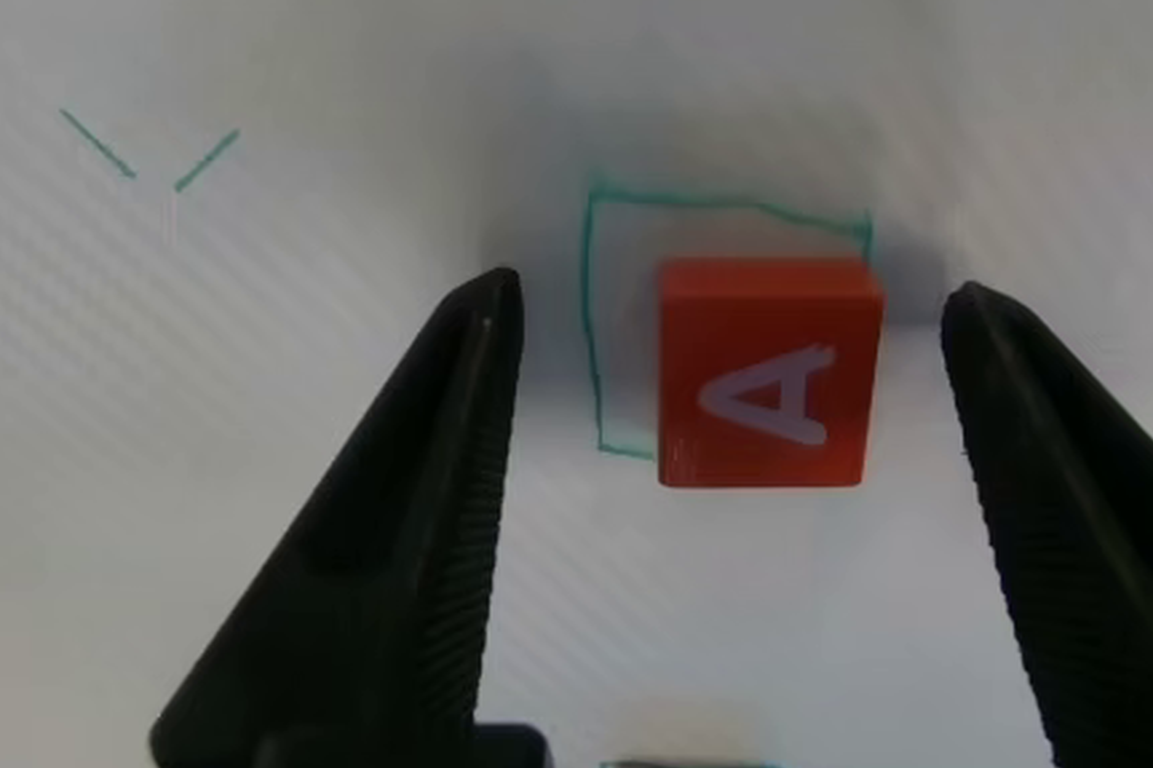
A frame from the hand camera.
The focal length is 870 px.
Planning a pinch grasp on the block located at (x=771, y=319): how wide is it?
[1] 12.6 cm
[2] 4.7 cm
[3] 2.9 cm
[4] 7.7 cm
3
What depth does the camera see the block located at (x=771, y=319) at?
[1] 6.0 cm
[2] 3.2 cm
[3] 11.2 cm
3
